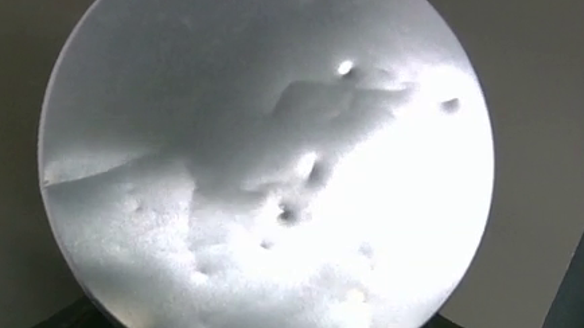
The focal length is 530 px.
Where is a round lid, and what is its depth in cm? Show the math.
Location: (268, 152)
Endpoints: (39, 142), (492, 169)
Apparent span = sqrt((492 - 39)**2 + (169 - 142)**2) = 454 px
True span ~ 7.8 cm
Distance = focal length * true span / apparent span = 530 * 7.8 / 454 = 9.1 cm
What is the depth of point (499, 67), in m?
0.168
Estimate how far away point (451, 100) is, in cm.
9.3
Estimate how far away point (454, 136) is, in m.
0.093
